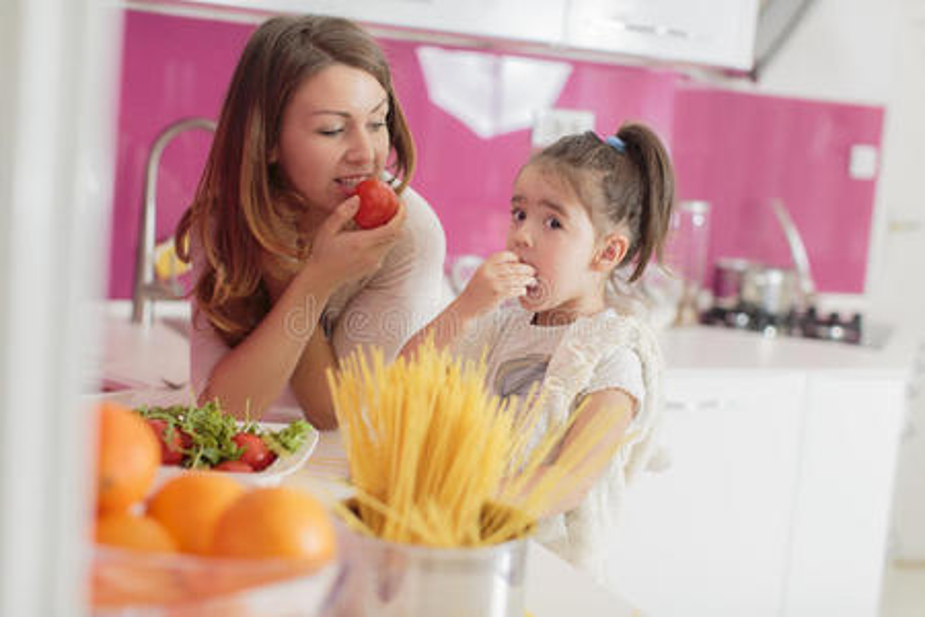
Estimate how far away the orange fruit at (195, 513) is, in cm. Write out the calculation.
Edge pixels: (223, 474), (180, 550)
Real size ~ 4.7 cm
Apparent size = sqrt((223 - 180)**2 + (550 - 474)**2) = 87 px
Focal length ~ 1070 px
Distance = focal length * real size / apparent size = 1070 * 4.7 / 87 = 57.8 cm
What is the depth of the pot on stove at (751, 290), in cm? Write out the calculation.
Edge pixels: (713, 280), (799, 293)
Real size ~ 23.5 cm
Apparent size = sqrt((799 - 713)**2 + (293 - 280)**2) = 87 px
Distance = focal length * real size / apparent size = 1070 * 23.5 / 87 = 289.0 cm
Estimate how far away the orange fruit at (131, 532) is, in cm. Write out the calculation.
Edge pixels: (95, 528), (172, 538)
Real size ~ 3.8 cm
Apparent size = sqrt((172 - 95)**2 + (538 - 528)**2) = 78 px
Distance = focal length * real size / apparent size = 1070 * 3.8 / 78 = 52.1 cm
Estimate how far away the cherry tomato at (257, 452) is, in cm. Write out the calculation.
Edge pixels: (233, 437), (275, 459)
Real size ~ 4.1 cm
Apparent size = sqrt((275 - 233)**2 + (459 - 437)**2) = 47 px
Distance = focal length * real size / apparent size = 1070 * 4.1 / 47 = 93.3 cm
